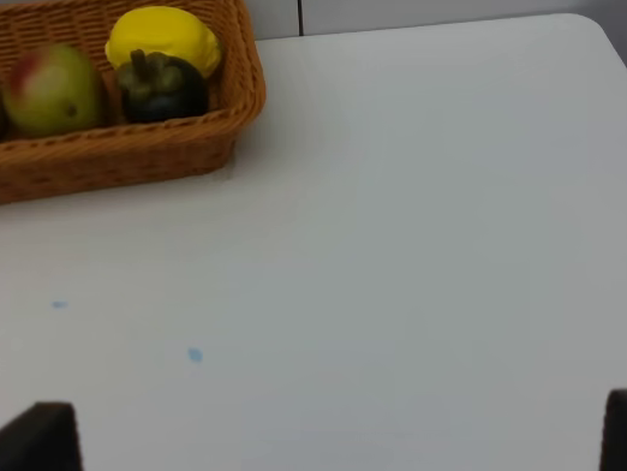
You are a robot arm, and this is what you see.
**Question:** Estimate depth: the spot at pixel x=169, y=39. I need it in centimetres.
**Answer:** 56.6 centimeters.

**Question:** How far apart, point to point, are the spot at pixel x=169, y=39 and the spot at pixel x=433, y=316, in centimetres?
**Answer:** 29.8 centimeters.

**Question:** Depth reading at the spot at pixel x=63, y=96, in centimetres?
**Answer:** 52.4 centimeters.

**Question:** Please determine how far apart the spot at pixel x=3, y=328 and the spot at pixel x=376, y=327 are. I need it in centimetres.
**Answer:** 23.3 centimeters.

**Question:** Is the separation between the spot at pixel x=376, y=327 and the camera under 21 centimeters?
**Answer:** No.

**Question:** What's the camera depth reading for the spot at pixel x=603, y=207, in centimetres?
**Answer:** 50.7 centimeters.

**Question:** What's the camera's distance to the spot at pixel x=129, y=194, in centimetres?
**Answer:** 53.3 centimeters.

